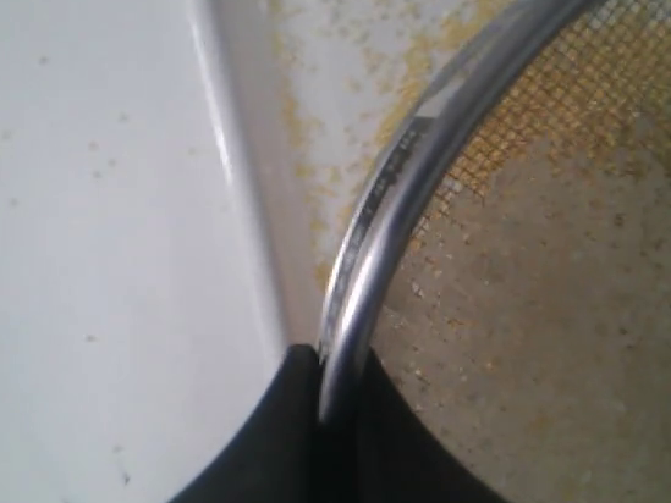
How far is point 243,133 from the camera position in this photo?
0.596 ft

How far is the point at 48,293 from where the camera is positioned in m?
0.18

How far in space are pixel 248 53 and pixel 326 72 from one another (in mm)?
24

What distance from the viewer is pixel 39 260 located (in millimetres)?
180

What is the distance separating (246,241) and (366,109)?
0.05 metres

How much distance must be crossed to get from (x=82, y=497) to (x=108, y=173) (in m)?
0.10

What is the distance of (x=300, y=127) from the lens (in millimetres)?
179

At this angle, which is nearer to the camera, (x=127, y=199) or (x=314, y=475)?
(x=314, y=475)

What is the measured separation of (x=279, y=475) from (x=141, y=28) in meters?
0.15

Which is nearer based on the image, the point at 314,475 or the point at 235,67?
the point at 314,475

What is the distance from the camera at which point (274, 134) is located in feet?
0.59

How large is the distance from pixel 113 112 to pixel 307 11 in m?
0.07

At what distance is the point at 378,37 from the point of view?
178 mm

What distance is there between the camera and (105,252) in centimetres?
18.1

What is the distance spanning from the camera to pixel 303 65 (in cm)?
17.7

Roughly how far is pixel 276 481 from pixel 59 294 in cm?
13.4

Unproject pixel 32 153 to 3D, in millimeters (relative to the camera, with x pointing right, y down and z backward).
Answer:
(-90, -29, -177)

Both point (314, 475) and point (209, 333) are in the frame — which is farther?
point (209, 333)

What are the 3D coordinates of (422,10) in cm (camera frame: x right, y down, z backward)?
(2.6, -7.2, -17.8)

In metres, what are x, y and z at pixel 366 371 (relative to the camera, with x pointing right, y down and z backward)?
(0.005, 0.020, -0.102)

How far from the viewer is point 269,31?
0.573 ft
